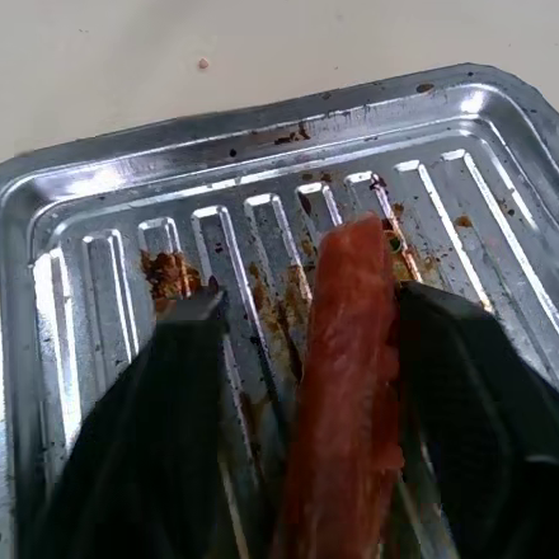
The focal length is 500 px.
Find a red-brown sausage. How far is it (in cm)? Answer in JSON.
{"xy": [351, 334], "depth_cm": 8.6}
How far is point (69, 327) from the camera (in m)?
0.111
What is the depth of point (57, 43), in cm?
15.8
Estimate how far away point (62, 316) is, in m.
0.112
